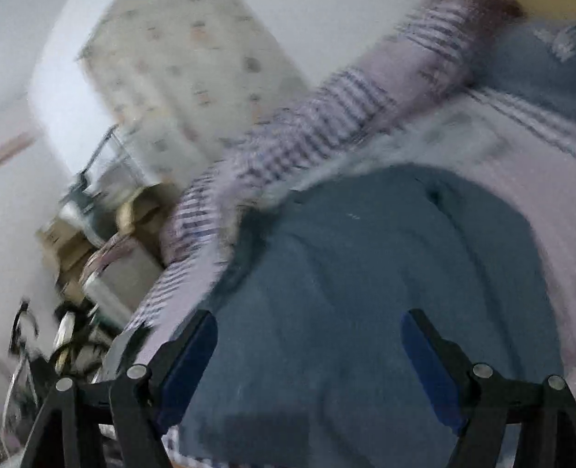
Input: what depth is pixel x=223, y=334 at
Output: 52.7 cm
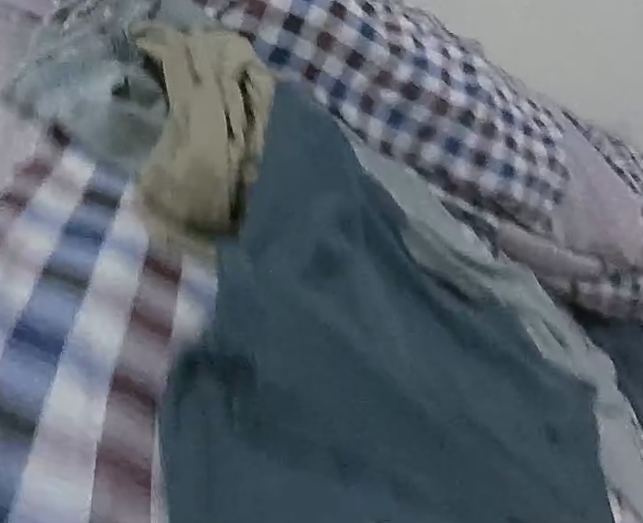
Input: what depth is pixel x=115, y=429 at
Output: 20.3 cm
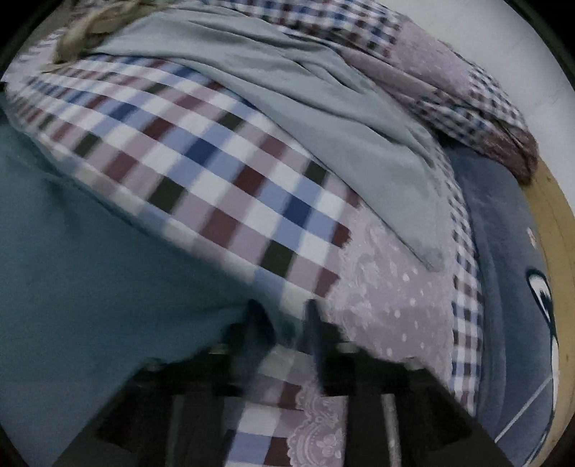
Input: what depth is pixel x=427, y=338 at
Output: 21.9 cm
